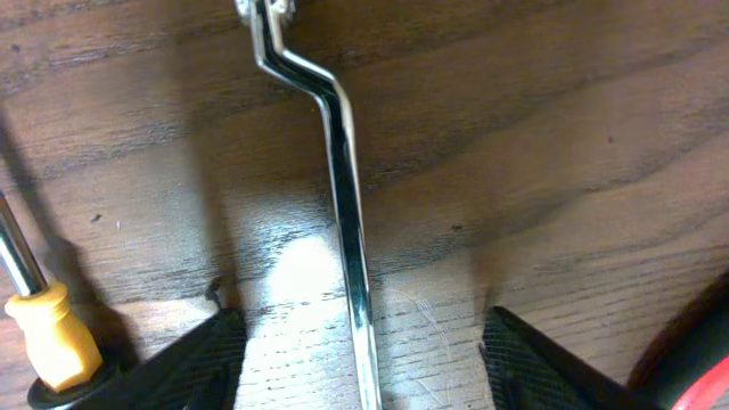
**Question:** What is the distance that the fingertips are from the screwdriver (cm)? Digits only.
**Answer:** 6.9

